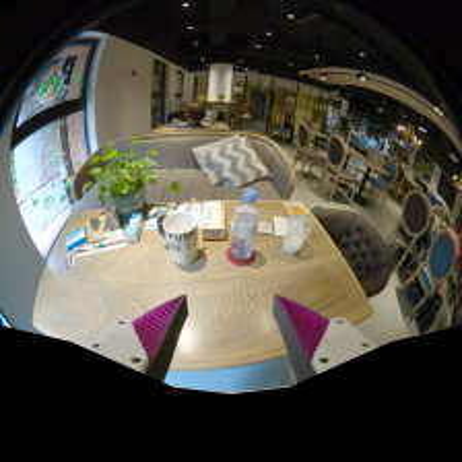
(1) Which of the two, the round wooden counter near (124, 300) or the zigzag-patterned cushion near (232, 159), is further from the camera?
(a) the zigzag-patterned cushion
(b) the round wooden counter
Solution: a
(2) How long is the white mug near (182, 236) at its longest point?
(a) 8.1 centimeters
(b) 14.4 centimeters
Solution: b
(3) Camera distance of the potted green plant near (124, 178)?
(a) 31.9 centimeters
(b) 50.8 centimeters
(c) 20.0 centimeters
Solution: b
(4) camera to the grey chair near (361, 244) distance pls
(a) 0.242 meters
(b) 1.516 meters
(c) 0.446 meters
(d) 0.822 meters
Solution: d
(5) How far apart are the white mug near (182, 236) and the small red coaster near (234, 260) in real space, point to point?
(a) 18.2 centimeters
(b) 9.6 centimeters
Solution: a
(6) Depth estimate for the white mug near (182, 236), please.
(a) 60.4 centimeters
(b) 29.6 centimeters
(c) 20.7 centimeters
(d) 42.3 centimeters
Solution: d
